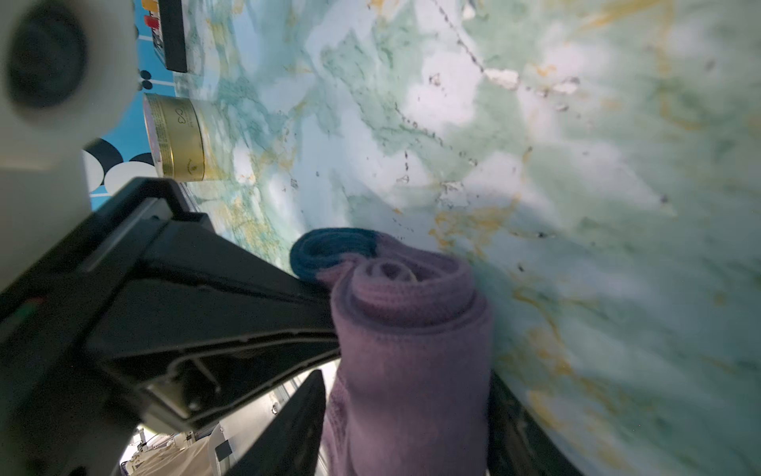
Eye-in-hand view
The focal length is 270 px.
Up/down (gripper camera) from the tool axis to the gold tin seen at (173, 127)	Up
the gold tin seen at (173, 127) L/R of the gripper	Left
